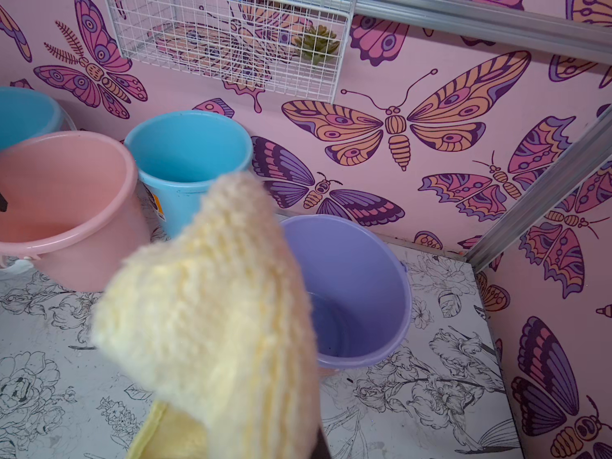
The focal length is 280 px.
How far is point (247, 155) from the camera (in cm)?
48.0
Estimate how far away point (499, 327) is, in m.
0.561
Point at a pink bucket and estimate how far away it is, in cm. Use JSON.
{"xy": [46, 164], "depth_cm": 42.7}
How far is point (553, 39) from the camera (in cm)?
35.3
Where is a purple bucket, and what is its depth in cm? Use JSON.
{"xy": [352, 270], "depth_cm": 44.9}
